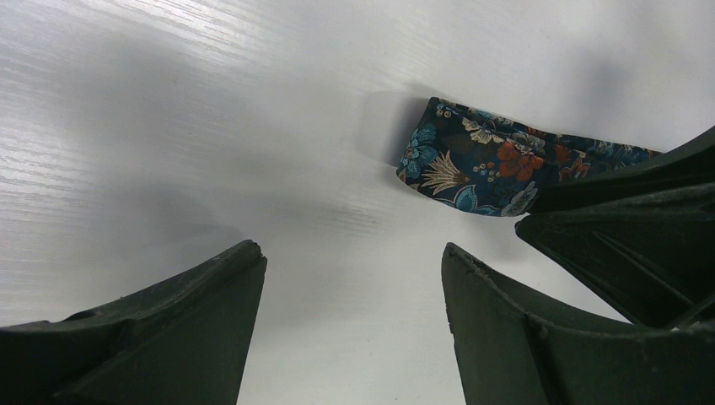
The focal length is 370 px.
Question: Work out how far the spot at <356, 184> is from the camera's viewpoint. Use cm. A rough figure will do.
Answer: 19 cm.

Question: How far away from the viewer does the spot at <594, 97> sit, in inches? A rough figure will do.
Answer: 10 in.

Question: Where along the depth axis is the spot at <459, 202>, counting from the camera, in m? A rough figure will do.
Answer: 0.18 m.

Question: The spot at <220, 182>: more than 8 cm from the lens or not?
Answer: Yes.

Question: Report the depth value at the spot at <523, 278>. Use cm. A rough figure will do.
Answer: 30 cm.

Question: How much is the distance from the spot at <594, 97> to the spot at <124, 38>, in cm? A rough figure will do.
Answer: 28 cm.

